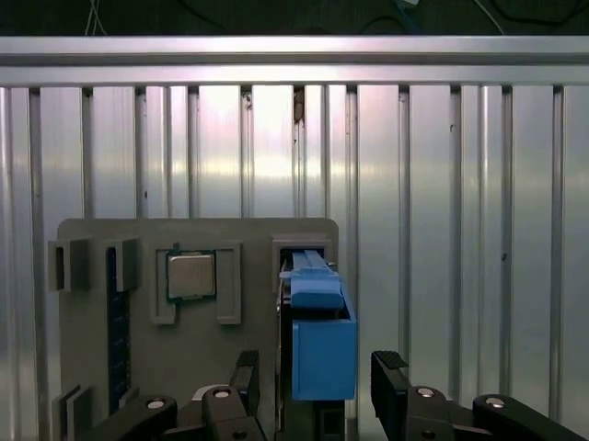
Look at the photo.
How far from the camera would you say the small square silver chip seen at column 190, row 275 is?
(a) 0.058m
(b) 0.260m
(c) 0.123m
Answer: b
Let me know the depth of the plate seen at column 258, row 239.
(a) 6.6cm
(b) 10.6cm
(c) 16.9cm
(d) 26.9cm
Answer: d
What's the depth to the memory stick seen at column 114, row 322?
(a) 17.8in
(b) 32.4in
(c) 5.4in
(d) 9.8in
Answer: d
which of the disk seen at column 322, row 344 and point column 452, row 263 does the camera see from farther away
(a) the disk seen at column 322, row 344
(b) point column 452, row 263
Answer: b
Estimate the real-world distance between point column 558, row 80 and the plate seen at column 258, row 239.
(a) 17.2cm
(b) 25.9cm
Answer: b
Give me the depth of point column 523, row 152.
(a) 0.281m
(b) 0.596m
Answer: a
